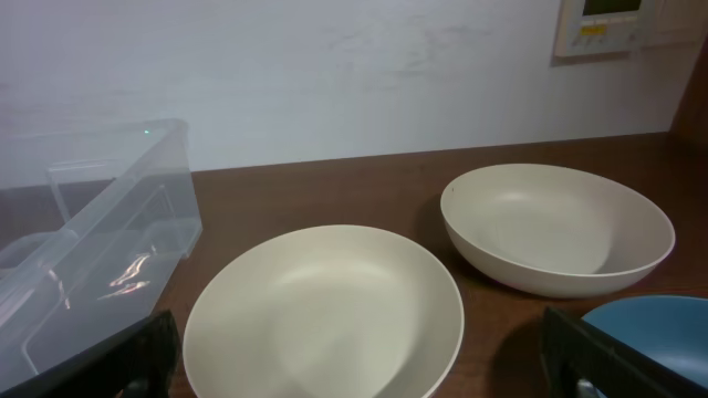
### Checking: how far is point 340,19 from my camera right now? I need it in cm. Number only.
52.9

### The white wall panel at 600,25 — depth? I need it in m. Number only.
0.545

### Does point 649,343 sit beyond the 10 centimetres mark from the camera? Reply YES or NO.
YES

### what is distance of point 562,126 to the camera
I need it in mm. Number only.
620

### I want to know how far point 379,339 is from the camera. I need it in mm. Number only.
290

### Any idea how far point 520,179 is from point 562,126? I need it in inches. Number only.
10.4

